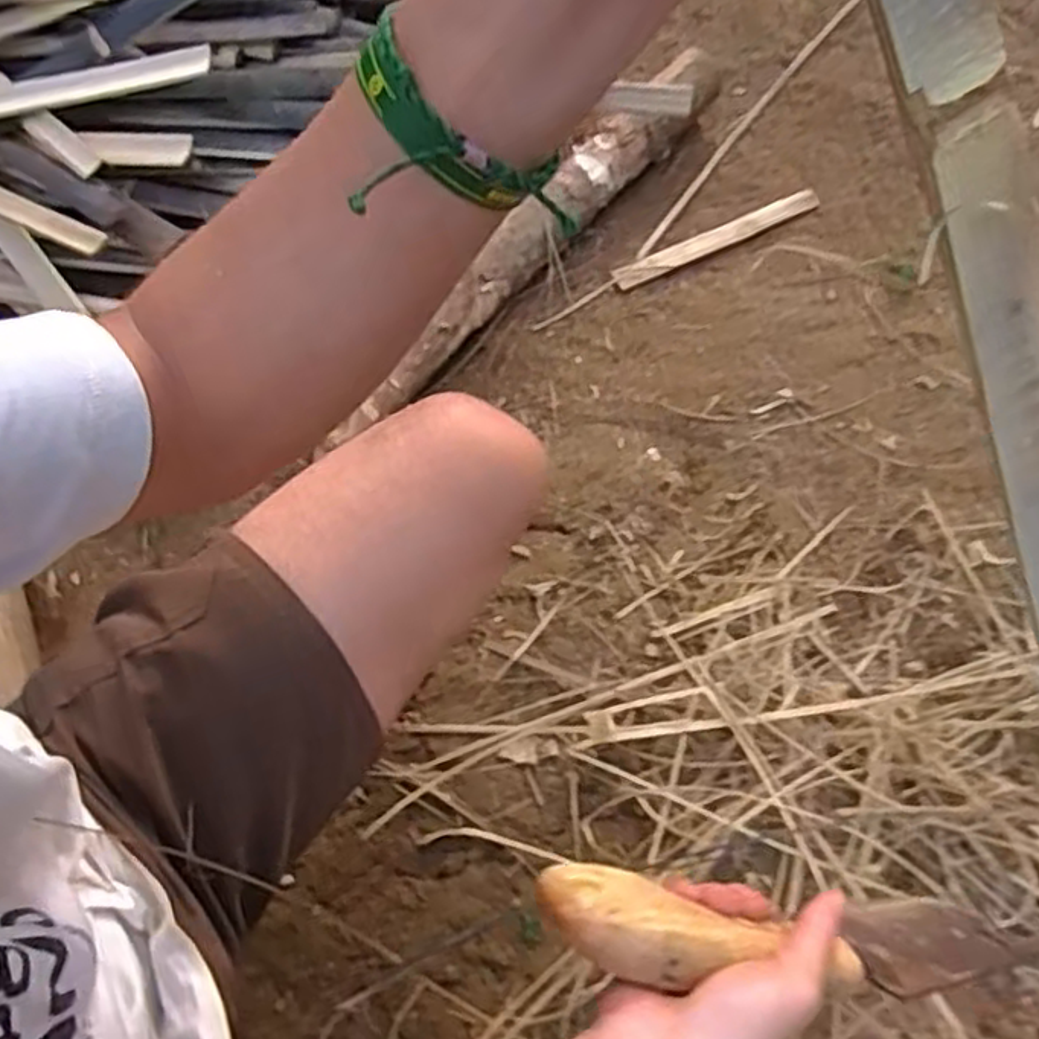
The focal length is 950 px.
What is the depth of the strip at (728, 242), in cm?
101.4
